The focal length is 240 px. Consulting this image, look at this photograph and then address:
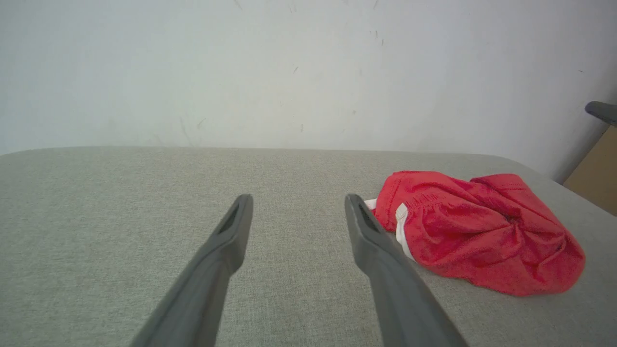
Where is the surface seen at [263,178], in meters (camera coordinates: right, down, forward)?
(-0.059, 0.014, 0.327)

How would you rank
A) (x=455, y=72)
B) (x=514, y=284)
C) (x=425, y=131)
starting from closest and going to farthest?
(x=514, y=284) < (x=455, y=72) < (x=425, y=131)

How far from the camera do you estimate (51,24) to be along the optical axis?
38.2cm

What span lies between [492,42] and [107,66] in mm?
837

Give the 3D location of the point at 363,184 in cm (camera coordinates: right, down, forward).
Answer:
(8.0, 2.5, 34.2)

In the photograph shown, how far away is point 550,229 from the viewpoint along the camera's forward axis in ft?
0.68

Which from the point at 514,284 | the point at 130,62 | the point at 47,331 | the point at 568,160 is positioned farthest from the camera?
the point at 568,160

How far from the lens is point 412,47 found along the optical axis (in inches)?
20.79

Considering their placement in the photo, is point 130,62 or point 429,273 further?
point 130,62

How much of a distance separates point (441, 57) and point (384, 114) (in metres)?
0.18

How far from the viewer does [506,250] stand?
0.21m

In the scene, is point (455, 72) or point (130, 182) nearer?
point (130, 182)

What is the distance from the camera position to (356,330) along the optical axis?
175mm

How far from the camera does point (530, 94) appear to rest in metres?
0.67

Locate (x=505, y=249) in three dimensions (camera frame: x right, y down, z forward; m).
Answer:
(0.178, 0.074, 0.210)

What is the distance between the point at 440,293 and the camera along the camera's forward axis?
208 mm

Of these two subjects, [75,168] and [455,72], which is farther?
[455,72]

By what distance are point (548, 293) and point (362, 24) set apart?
50.8 cm

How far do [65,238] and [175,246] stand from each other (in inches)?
3.95

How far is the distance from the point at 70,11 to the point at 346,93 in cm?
53.4

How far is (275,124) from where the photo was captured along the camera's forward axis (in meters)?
0.56

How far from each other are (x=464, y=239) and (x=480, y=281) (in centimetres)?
4.0

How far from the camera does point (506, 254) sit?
208 mm
